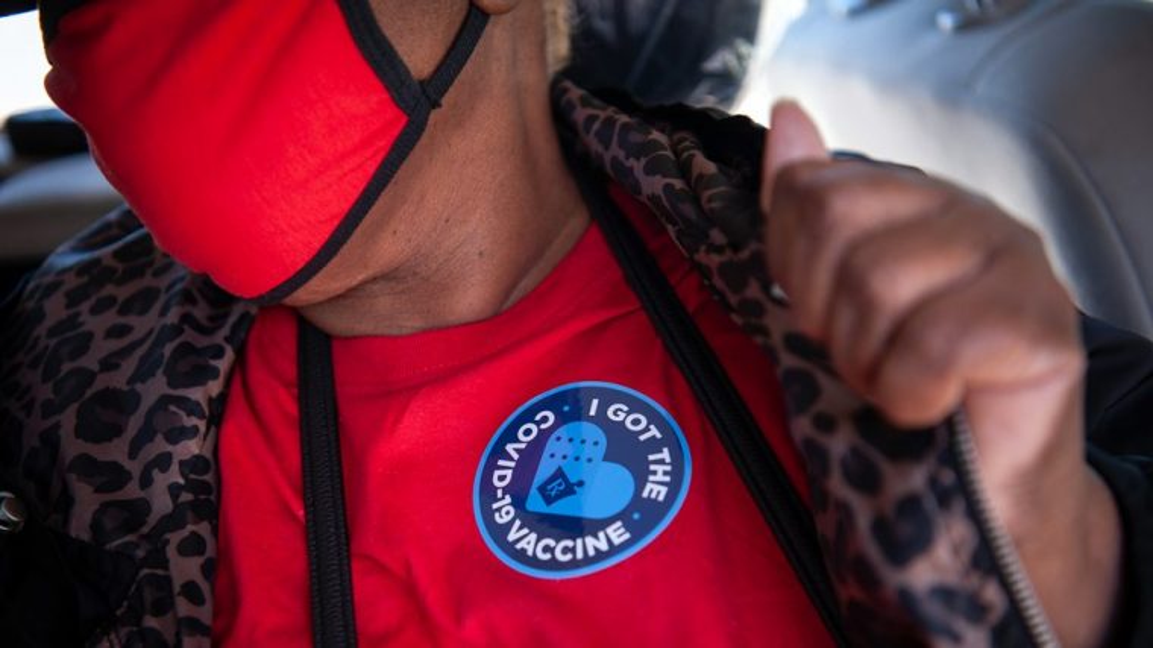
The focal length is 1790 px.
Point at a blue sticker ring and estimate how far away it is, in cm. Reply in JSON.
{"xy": [580, 480], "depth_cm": 49.9}
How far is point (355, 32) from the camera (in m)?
0.48
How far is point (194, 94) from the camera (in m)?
0.47
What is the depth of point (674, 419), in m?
0.51
